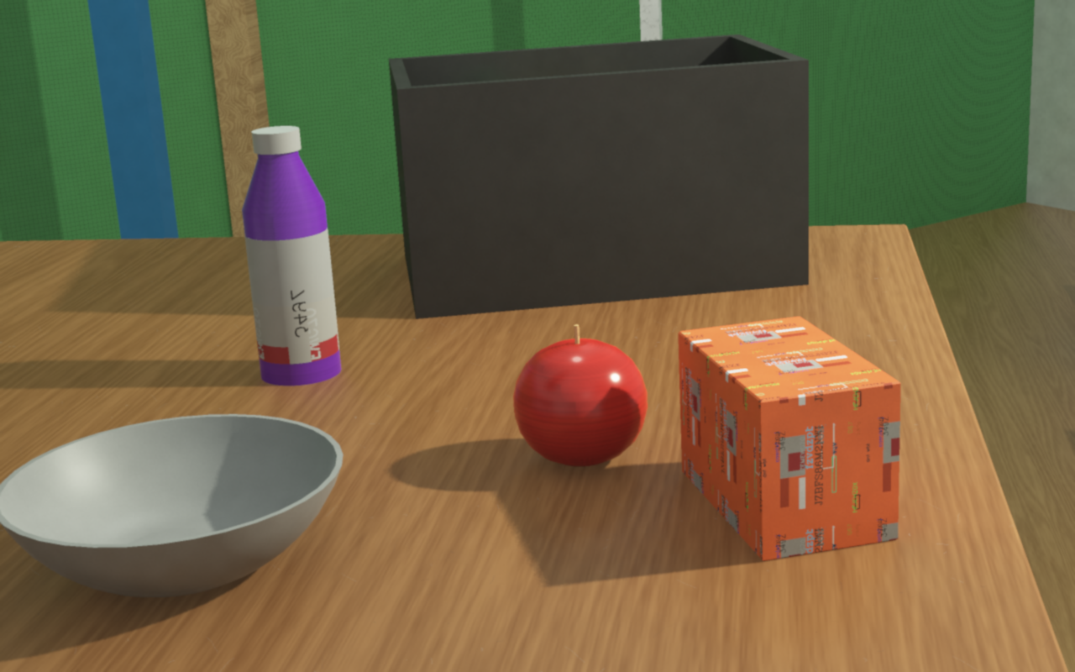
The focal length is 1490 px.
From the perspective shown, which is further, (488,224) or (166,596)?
(488,224)

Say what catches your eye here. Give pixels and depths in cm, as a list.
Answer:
- bottle [289,265]: 95.0 cm
- bowl [171,501]: 77.0 cm

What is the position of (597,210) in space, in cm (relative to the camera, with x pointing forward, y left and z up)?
(110.0, -4.4, 9.3)

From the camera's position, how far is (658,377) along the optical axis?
3.115 feet

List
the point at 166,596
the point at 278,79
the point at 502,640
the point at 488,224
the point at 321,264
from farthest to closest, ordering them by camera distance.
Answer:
the point at 278,79 > the point at 488,224 > the point at 321,264 > the point at 166,596 > the point at 502,640

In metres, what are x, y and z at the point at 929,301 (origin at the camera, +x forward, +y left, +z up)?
(1.077, -0.283, 0.025)

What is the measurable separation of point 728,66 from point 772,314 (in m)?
0.183

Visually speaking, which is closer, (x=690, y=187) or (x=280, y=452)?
(x=280, y=452)

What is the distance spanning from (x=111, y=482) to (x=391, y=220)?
10.345 ft

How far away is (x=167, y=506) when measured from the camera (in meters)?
0.768

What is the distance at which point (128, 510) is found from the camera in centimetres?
76.0

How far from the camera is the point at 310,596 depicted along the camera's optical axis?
682mm

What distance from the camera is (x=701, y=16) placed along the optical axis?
14.060ft

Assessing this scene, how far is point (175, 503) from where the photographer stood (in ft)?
2.525

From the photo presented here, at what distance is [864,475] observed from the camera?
69.1 centimetres

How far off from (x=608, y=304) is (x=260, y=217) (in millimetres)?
291

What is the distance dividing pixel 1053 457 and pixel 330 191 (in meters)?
1.846

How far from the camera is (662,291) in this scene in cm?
112.5
